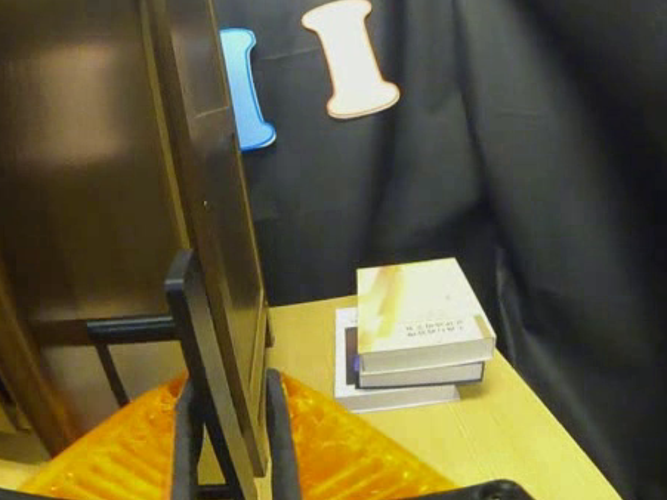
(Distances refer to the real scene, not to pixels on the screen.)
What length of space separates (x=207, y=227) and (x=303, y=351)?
490mm

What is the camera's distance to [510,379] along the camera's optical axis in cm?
63.6

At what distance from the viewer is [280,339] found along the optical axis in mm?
869

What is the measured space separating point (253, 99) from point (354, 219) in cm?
39.7

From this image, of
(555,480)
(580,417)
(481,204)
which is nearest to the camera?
(555,480)

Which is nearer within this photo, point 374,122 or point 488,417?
point 488,417

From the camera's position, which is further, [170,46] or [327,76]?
[327,76]

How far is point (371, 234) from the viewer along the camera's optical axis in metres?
1.169

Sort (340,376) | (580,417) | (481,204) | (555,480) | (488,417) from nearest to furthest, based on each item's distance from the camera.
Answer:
(555,480), (488,417), (340,376), (580,417), (481,204)

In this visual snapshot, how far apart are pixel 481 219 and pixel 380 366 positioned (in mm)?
664

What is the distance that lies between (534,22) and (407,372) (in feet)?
2.419

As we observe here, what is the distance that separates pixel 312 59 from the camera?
1.026 meters

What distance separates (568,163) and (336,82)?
564 mm

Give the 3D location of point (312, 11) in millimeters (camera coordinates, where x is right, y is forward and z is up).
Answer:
(-27, 1002, 639)

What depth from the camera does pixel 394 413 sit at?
2.019ft

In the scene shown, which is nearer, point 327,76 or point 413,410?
point 413,410

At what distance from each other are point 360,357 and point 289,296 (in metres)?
0.585

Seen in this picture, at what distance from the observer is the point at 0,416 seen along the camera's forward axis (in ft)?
1.417

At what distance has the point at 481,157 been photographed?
3.481 feet

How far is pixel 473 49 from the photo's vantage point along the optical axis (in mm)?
963

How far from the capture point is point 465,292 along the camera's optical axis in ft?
2.285

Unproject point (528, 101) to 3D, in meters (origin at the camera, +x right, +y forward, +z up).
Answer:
(0.414, 0.876, 0.319)

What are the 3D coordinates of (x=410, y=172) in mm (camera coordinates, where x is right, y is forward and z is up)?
(189, 1123, 205)
